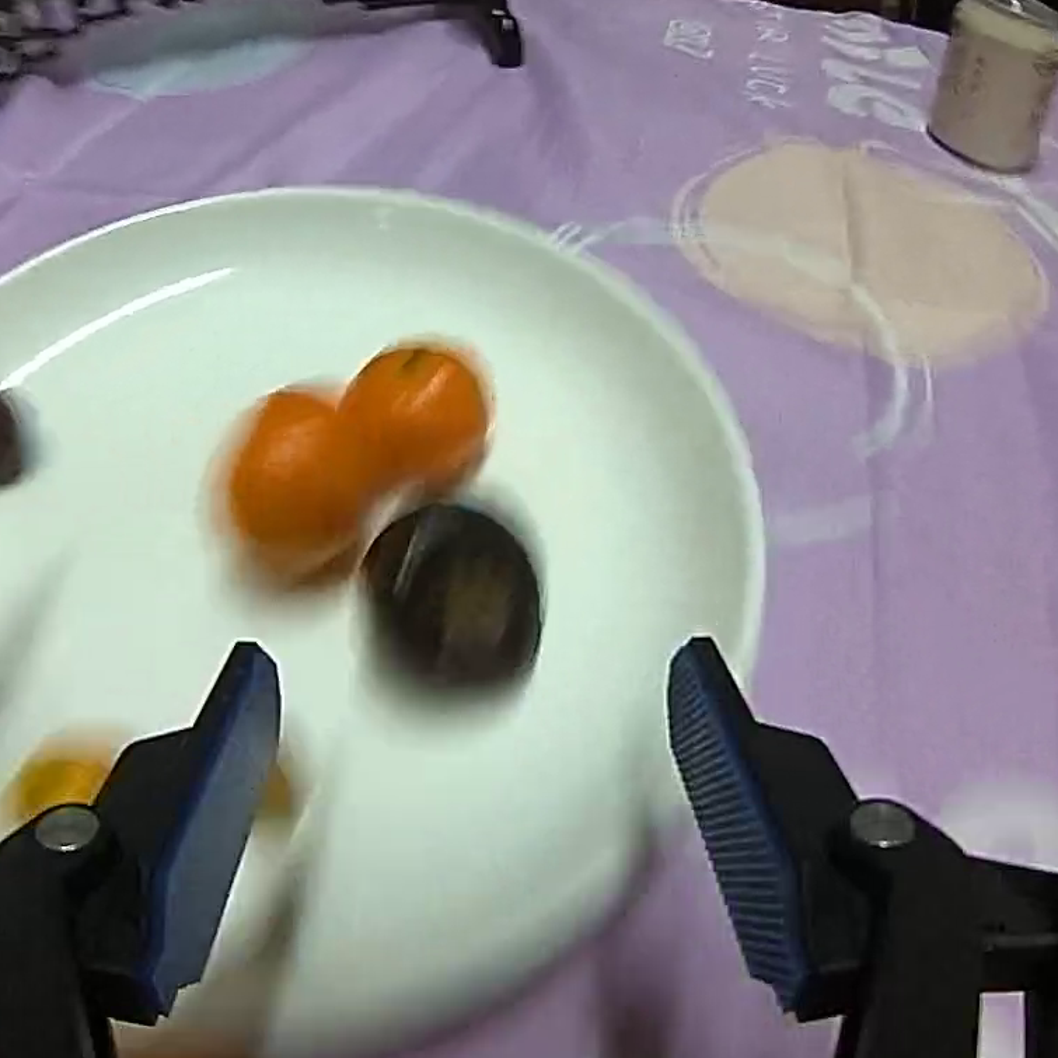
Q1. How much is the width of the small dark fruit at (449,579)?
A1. ~3.5 cm

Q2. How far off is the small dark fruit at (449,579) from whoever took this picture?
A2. ~17.5 cm

